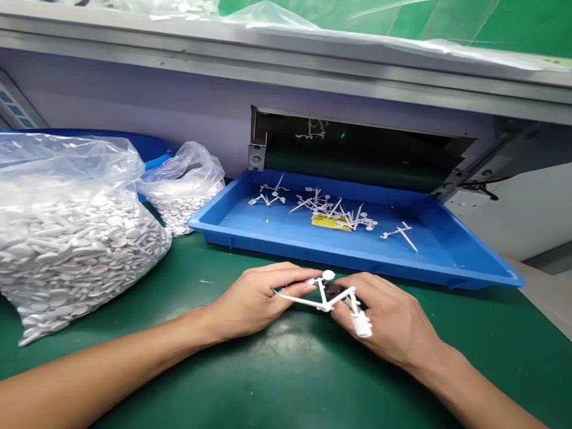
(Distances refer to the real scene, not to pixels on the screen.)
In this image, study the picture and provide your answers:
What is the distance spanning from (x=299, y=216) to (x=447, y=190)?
0.375 m

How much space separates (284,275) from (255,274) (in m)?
0.033

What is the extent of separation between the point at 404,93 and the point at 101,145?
370mm

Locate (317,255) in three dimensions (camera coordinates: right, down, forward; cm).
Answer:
(5.4, 9.4, 33.3)

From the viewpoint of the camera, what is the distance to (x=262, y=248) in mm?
360

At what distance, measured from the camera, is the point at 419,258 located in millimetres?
408

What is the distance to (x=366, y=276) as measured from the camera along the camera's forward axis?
24.6 cm

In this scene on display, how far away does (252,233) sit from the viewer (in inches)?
12.53

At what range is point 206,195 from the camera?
400 millimetres

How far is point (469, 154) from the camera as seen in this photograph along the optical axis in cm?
49.0

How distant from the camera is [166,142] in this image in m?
0.526

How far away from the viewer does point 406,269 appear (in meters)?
0.341

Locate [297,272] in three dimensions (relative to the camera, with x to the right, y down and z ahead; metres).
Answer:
(0.013, 0.092, 0.227)

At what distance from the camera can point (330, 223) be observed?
47.9 centimetres

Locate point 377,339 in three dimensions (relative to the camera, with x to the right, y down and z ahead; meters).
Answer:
(0.095, 0.171, 0.197)
